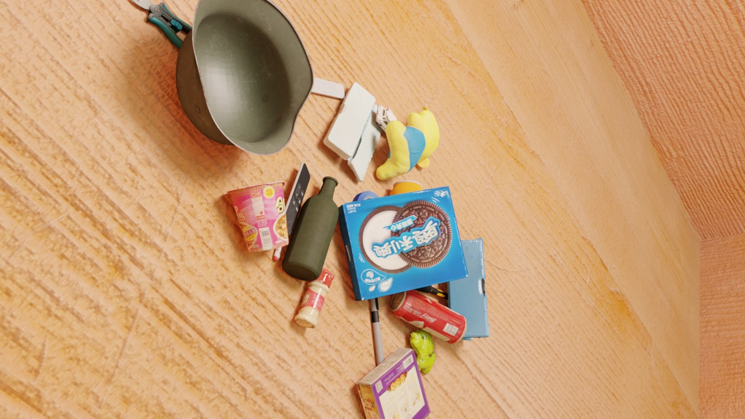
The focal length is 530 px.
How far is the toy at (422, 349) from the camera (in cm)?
115.8
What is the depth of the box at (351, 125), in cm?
116.4
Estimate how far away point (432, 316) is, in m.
1.112
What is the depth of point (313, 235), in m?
0.963
